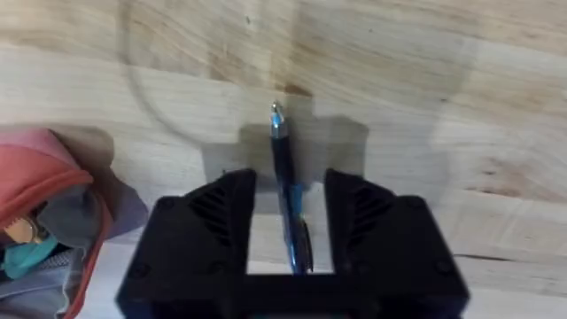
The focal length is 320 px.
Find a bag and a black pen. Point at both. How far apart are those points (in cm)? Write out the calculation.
Bag: pixel (53, 177), depth: about 16.2 cm
Black pen: pixel (288, 190), depth: about 20.3 cm
Offset across the image: about 11.8 cm
Depth offset = 20.3 - 16.2 = 4.1 cm
Distance = sqrt(offset across the image^2 + depth offset^2) = sqrt(11.8^2 + 4.1^2) = 12.5 cm
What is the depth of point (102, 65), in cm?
17.0
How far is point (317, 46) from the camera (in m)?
0.165
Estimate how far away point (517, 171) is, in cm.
20.5
